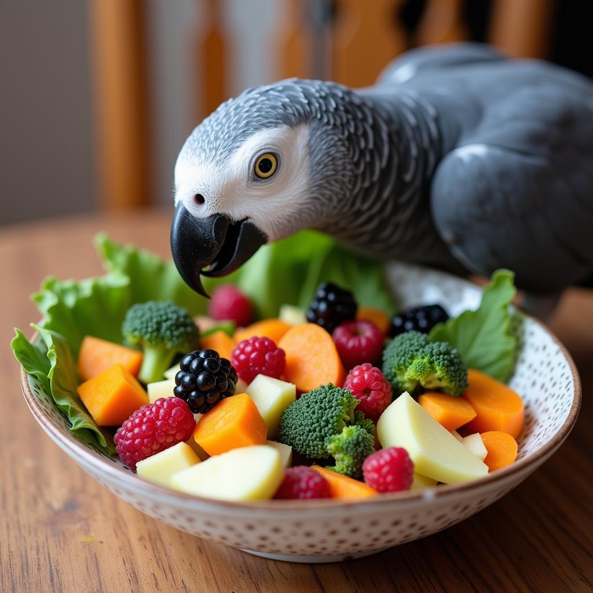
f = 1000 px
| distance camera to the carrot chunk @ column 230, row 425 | 13.2 inches |
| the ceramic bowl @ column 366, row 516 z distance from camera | 11.5 inches |
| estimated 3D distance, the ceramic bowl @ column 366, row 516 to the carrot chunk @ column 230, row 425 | 2.5 inches |
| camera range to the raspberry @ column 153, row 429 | 13.6 inches |
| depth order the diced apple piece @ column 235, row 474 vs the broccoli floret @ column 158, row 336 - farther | the broccoli floret |
